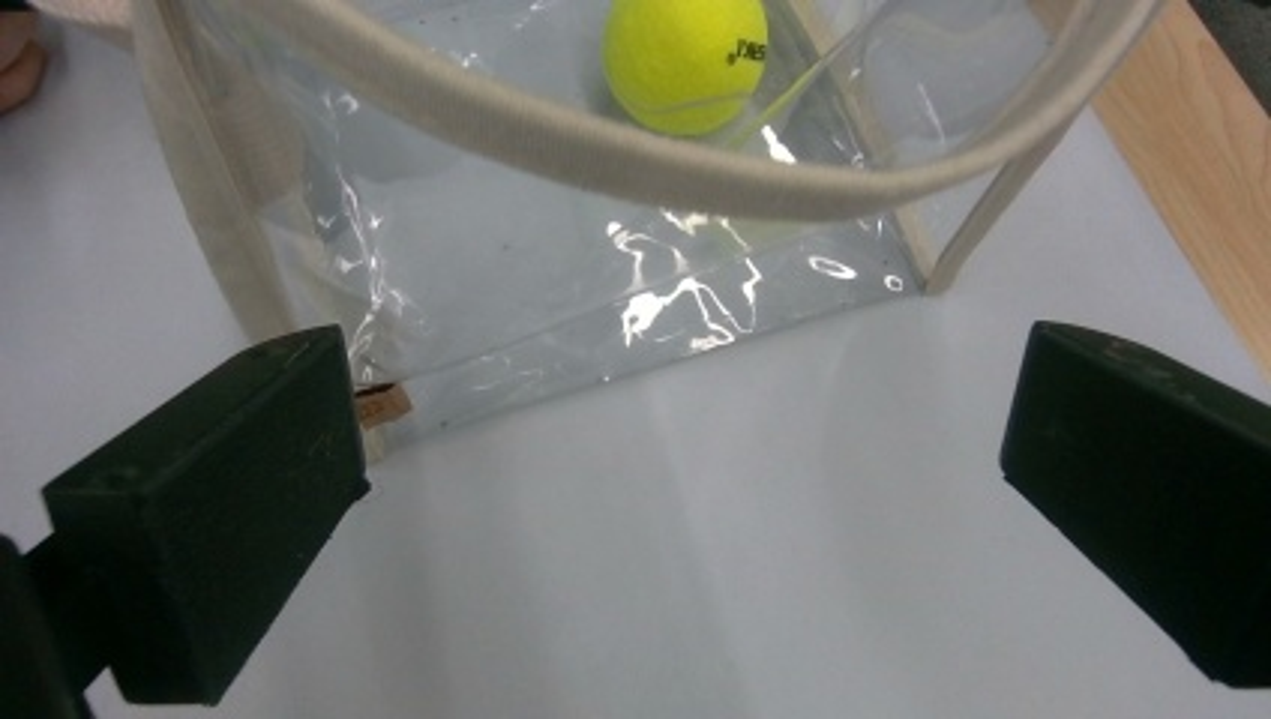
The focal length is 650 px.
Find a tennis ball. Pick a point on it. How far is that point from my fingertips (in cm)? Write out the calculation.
Where the fingertips would meet: pixel (685, 397), depth ~ 11.2 cm
Tennis ball: pixel (684, 46), depth ~ 24.1 cm
Forward = object depth - fingertip depth = 24.1 - 11.2 = 12.9 cm
Right of the fingertips ~ 1.0 cm
Down from the fingertips ~ -12.3 cm
Total distance = sqrt(forward**2 + right**2 + down**2) = sqrt(12.9**2 + 1.0**2 + (-12.3)**2) = 17.9 cm
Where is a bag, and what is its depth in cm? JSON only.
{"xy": [436, 199], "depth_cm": 28.3}
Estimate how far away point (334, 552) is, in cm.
24.7
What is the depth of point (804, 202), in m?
0.077
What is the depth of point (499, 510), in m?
0.251
